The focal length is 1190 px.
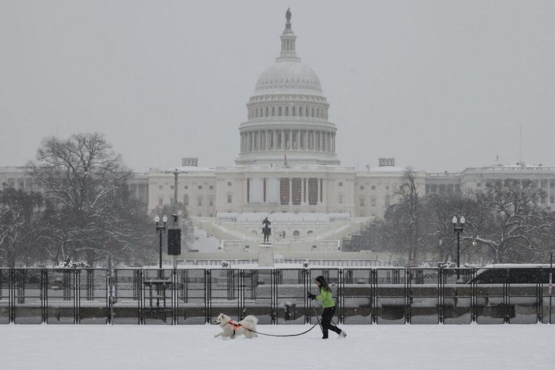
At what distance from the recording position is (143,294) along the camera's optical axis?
33094mm

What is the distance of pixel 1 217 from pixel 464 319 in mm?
47389

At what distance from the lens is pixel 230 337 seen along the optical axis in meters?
29.1

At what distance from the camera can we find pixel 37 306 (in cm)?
3409

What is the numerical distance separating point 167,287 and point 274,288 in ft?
13.0

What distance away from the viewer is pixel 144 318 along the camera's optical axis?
3372 cm

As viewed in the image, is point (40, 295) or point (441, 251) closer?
point (40, 295)

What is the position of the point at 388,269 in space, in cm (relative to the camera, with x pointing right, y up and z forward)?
(396, -301, 4234)

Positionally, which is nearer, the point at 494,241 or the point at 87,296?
the point at 87,296

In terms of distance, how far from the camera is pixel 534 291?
3481cm

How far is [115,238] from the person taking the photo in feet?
261

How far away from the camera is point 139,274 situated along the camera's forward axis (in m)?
34.8

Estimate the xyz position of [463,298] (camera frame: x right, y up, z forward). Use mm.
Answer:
(5402, -3300, 34625)

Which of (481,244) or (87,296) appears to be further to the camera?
(481,244)

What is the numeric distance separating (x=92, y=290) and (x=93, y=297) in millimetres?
1776

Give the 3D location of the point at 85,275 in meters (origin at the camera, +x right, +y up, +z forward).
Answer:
(-9.08, -4.26, 56.25)

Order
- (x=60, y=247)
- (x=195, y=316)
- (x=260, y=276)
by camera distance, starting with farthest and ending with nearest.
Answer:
(x=60, y=247) > (x=260, y=276) > (x=195, y=316)

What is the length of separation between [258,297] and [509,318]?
7.17 m

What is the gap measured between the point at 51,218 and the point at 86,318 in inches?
1783

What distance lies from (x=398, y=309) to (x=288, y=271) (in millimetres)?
23596

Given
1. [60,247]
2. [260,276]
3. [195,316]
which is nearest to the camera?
[195,316]

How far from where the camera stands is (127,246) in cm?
7994

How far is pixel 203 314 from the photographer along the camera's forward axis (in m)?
33.8
